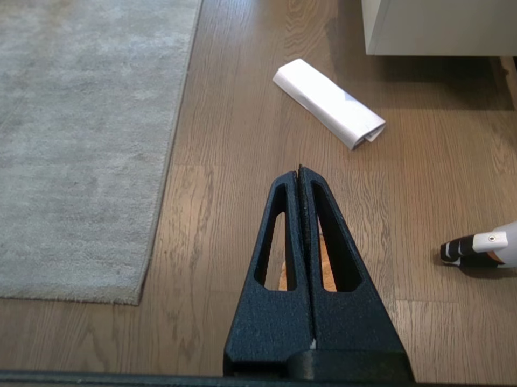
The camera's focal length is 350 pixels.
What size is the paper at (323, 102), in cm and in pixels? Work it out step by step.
Actual size ≈ 31.1 cm
Endpoints: (279, 69), (373, 139)
Size in pixels = √((373 - 279)² + (139 - 69)²) = 117 px
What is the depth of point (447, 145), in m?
0.846
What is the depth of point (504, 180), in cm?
80.5
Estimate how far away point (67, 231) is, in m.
0.783
